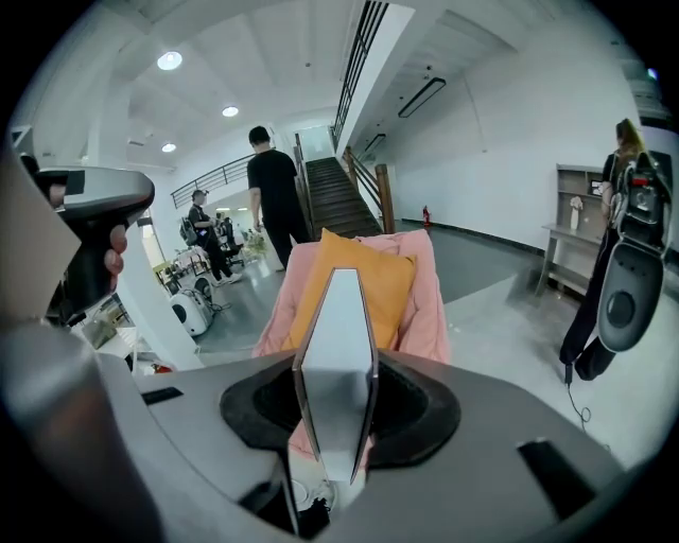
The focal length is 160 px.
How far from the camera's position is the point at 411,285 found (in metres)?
0.519

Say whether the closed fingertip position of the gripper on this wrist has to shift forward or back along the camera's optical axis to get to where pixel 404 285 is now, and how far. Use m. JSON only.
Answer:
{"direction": "forward", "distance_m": 0.403}

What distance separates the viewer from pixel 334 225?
9.941ft

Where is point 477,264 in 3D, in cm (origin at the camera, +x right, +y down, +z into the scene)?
(147.6, -5.4, 142.2)

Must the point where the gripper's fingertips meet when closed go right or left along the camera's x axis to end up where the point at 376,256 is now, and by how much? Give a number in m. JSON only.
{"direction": "right", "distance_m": 0.126}

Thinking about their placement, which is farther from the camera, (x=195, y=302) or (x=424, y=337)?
(x=195, y=302)

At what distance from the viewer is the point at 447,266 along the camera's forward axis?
5.002 feet

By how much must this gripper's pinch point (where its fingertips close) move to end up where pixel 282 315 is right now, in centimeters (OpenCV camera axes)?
(-23.3, 13.5, 51.0)

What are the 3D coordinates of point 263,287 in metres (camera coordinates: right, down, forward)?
(-0.991, 0.234, 1.911)

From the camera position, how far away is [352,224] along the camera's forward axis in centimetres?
297.4

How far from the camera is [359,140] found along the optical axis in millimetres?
3605

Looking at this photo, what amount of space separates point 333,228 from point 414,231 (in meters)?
2.485

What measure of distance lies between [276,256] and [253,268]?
0.970 metres

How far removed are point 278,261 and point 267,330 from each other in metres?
1.913

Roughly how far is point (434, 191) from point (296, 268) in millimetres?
3257

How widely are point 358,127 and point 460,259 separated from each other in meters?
3.128

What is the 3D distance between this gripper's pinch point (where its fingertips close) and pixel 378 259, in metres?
0.456

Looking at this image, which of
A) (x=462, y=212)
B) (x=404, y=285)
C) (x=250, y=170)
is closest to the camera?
(x=404, y=285)

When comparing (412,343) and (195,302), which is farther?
(195,302)

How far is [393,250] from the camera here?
0.646 m

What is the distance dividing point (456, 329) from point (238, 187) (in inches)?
268.85

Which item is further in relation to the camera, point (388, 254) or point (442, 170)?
point (442, 170)

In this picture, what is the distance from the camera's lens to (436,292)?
0.462 meters

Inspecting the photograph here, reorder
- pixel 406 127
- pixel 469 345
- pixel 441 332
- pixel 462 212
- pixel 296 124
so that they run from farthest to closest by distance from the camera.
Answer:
pixel 296 124
pixel 406 127
pixel 462 212
pixel 469 345
pixel 441 332

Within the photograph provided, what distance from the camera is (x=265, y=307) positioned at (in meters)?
1.449

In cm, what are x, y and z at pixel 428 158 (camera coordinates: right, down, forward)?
(169.7, -218.1, 253.9)

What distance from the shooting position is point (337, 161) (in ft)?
15.035
